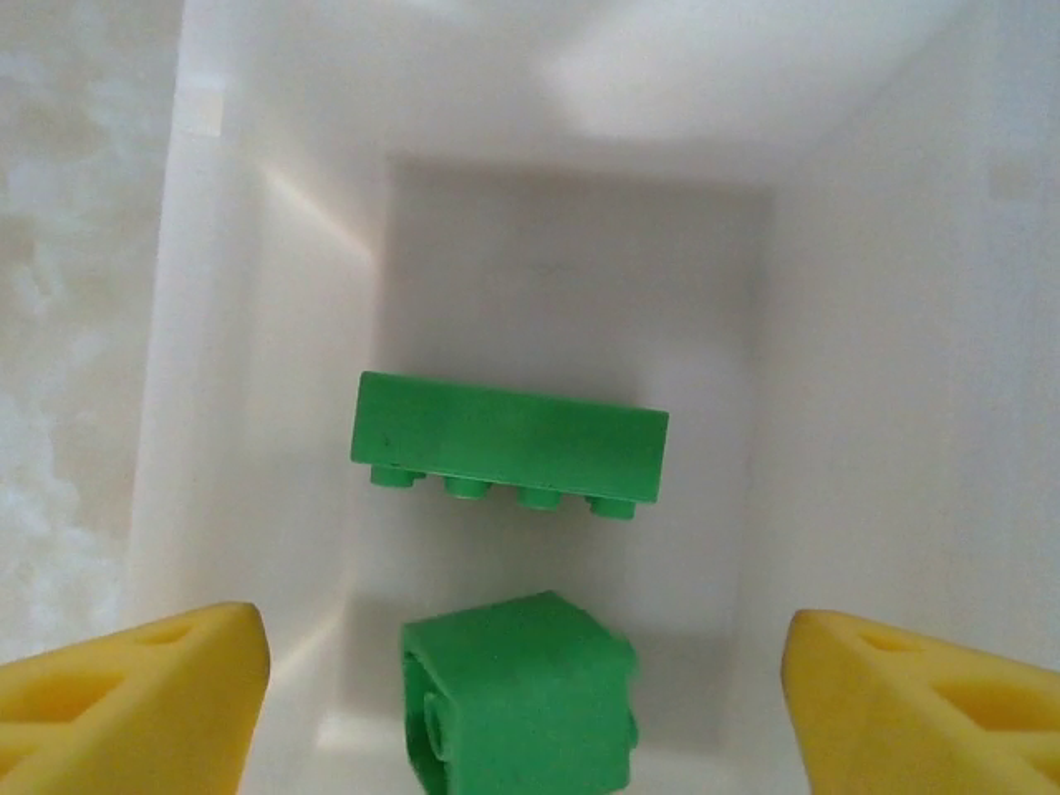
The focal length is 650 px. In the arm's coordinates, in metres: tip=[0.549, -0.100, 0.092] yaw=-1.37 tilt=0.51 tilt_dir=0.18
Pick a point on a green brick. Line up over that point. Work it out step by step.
Green brick: pixel (517, 686)
Where the gripper would land: (520, 553)
Gap right in the picture ≈ -0.001 m
Gap up in the picture ≈ -0.018 m
Picture right, in the arm's axes = (cos(yaw), sin(yaw)) = (cos(-1.37), sin(-1.37)) = (0.199, -0.980)
Picture up, in the arm's axes = (-sin(yaw), cos(yaw)) = (0.980, 0.199)
Move = gap right × picture right + gap up × picture up = -0.001 × (0.199, -0.980) + (-0.018) × (0.980, 0.199) = (-0.018, -0.003) m
New position = tip + move = (0.549, -0.100) + (-0.018, -0.003) = (0.531, -0.103) m
Distance to move = √((-0.018)² + (-0.003)²) = 0.018 m
Lined up already (within 0.02 m)? 0.018 < 0.02, so yes
